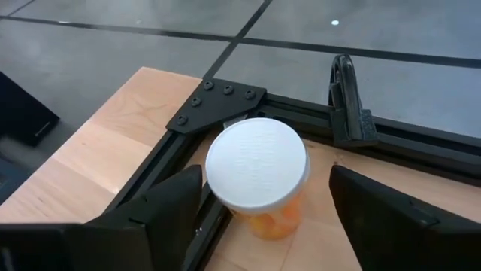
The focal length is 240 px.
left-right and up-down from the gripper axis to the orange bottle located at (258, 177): 3 millimetres left and 4 millimetres up.
